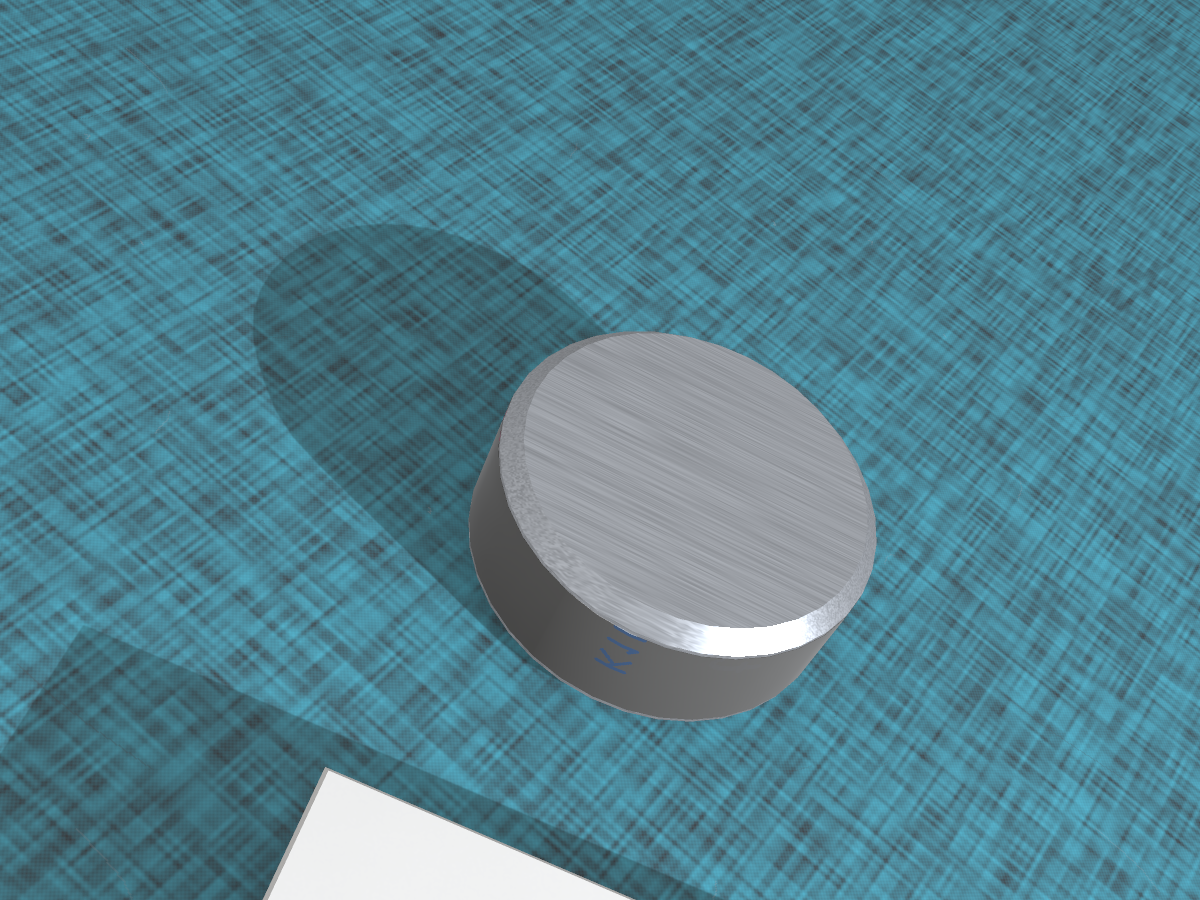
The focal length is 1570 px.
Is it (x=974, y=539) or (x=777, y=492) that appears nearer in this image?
(x=777, y=492)

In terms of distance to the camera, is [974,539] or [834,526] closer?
[834,526]

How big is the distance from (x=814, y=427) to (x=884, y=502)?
0.169 ft

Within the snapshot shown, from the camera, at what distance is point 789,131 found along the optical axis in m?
0.48

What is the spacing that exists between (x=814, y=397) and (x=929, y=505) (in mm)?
41

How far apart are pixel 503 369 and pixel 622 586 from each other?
9.1 centimetres

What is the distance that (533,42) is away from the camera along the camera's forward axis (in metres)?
0.46

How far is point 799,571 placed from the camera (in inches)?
12.71

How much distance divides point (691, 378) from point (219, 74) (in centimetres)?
16.0

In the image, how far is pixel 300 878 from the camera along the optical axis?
10.16 inches

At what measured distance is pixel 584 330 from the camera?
0.40 metres

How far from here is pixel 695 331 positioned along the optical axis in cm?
40.9

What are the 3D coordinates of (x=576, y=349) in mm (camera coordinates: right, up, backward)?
(-5, 22, -343)

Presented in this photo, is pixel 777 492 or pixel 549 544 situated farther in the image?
pixel 777 492

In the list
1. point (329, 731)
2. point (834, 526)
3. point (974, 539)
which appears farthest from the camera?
point (974, 539)

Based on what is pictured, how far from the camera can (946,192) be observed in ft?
1.58

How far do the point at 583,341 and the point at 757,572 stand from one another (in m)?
0.07

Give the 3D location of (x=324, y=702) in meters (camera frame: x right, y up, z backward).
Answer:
(-0.055, -0.050, -0.311)

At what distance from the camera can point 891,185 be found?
18.69 inches

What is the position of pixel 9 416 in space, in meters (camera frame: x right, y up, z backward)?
(-0.124, 0.007, -0.329)

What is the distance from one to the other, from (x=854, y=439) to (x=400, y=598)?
133mm

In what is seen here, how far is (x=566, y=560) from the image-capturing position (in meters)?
0.31

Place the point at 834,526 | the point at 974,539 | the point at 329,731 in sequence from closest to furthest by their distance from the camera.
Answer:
the point at 329,731 → the point at 834,526 → the point at 974,539
